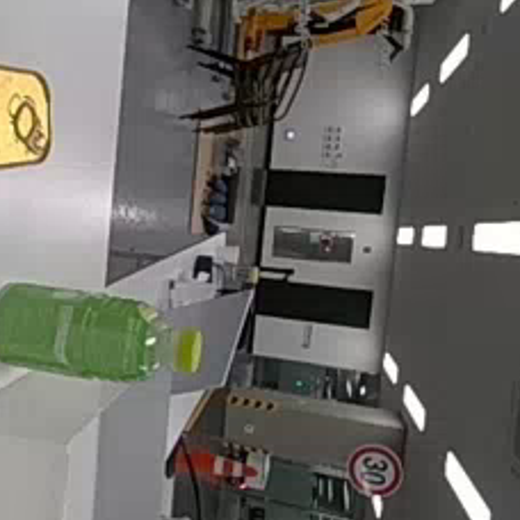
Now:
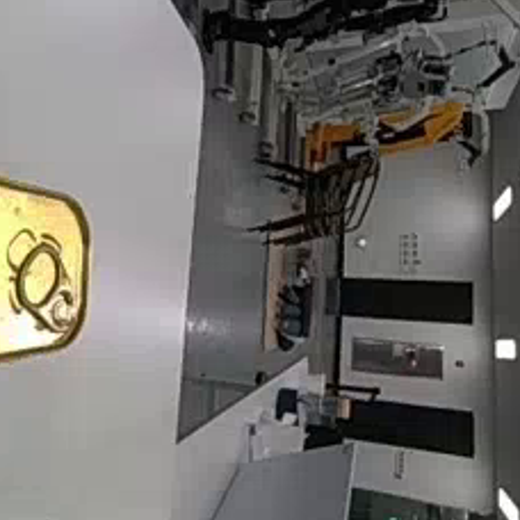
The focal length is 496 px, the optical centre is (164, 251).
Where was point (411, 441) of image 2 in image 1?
[318, 316]
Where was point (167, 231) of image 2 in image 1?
[98, 103]
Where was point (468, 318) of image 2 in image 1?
[379, 208]
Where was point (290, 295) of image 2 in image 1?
[218, 183]
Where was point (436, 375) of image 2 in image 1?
[345, 259]
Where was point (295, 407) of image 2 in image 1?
[210, 269]
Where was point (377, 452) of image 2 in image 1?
[288, 326]
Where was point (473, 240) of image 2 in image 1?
[390, 134]
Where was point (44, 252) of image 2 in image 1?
[26, 106]
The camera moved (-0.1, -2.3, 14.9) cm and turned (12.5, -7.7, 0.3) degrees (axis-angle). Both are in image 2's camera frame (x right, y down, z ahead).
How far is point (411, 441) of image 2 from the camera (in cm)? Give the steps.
Same point in image 1: (318, 316)
Lens distortion: small
Without the rotation = (318, 316) rotated by (-12.5, 7.7, -0.3) degrees = (407, 437)
Parallax in x = 407 - 411 = -4 px, too small to triangulate
Depth by eye ≈ 746.9 cm
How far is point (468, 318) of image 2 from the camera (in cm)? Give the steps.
Same point in image 1: (379, 208)
Lens distortion: small
Without the rotation = (379, 208) rotated by (-12.5, 7.7, -0.3) degrees = (465, 316)
Parallax in x = 465 - 468 = -3 px, too small to triangulate
Depth by eye ≈ 704.1 cm
